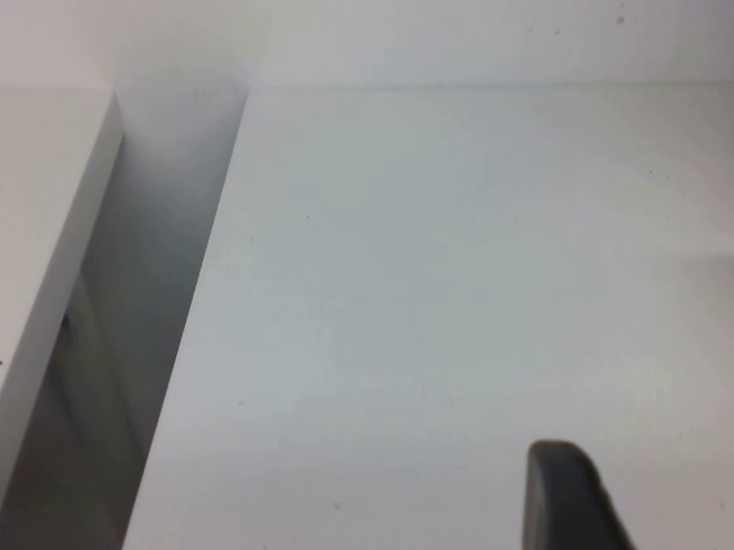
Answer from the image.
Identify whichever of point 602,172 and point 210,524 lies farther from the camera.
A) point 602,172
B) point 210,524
A)
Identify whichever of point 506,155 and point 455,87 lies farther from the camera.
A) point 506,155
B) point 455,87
B)
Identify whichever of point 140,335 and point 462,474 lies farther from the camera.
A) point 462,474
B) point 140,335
B)
